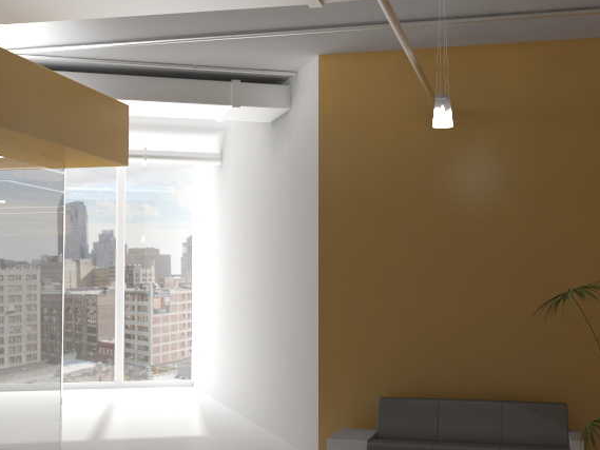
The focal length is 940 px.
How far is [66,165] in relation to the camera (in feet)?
35.0

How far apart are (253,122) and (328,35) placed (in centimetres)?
394

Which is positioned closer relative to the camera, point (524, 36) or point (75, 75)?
point (524, 36)

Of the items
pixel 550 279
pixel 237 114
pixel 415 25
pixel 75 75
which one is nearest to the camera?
pixel 415 25

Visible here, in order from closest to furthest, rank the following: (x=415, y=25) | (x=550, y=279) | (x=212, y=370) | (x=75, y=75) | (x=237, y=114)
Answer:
(x=415, y=25) → (x=550, y=279) → (x=75, y=75) → (x=237, y=114) → (x=212, y=370)

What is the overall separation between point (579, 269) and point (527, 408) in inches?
60.6

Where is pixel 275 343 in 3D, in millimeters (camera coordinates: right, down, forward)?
(-313, 1524, 12033)

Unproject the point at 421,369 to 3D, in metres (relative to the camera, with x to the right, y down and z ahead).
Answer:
(1.29, 1.54, 9.99)

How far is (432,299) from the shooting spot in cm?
1001

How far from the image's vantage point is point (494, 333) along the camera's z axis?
9.84m

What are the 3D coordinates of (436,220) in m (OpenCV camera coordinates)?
(1.46, -0.04, 10.06)

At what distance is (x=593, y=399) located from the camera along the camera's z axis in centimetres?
956

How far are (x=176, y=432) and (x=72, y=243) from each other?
6376mm

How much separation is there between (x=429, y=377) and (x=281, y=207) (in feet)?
10.3

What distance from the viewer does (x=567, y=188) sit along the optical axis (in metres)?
9.76

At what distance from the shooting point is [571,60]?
9.84 meters

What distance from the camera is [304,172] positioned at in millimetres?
10944

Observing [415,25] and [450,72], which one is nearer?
[415,25]

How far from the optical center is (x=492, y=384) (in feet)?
32.2

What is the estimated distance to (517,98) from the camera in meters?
9.94

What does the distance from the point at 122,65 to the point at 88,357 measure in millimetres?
7993

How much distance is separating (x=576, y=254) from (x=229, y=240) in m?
6.58
